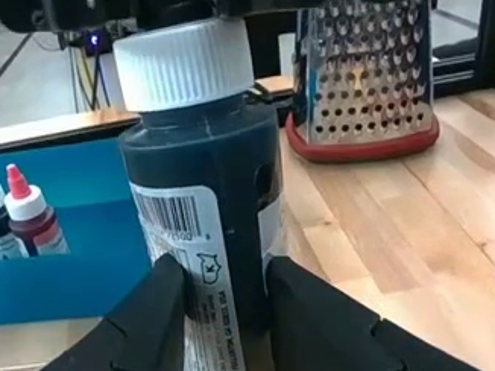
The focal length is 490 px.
In the real world, how wide is the white cap at (179,60)? In cm, please.
1.5 centimetres.

Determine the length of the white cap at (179,60). In cm, please.
2.6 centimetres.

Distance of the small dark bottle at (202,215) relative to the white cap at (179,60)? In cm, please.
3.0 centimetres.

For this image, determine the depth of the white cap at (179,60). In cm, please.
9.2 centimetres.

